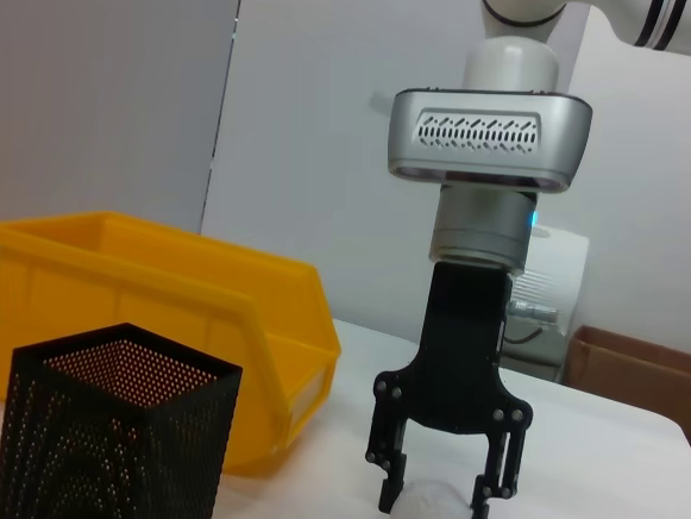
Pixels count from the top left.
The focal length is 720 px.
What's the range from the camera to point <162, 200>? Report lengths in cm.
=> 81.6
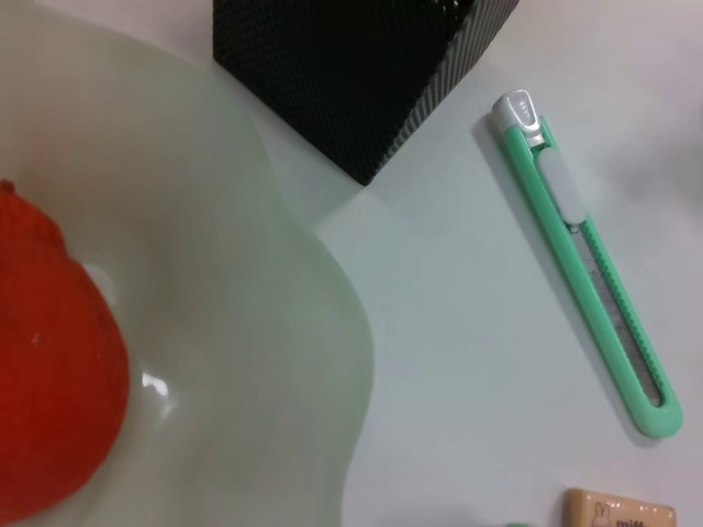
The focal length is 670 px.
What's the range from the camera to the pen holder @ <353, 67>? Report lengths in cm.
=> 18.2
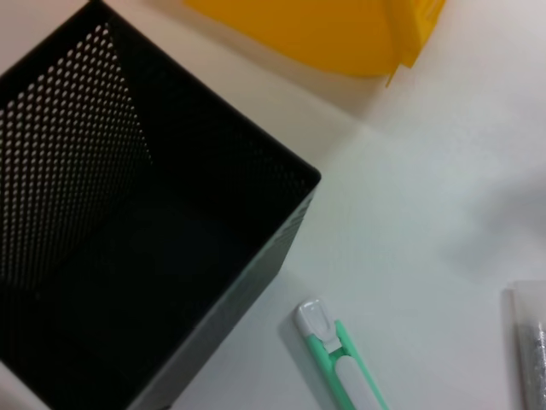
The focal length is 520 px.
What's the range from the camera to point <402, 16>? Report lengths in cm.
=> 18.1
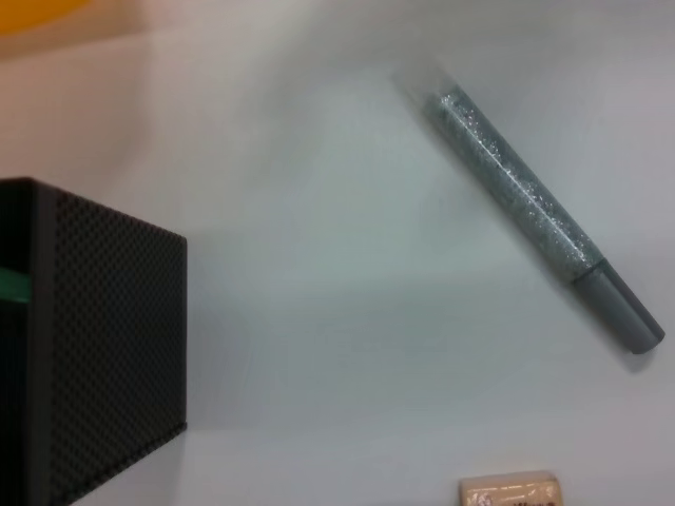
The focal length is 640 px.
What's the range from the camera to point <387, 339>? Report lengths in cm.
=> 23.0
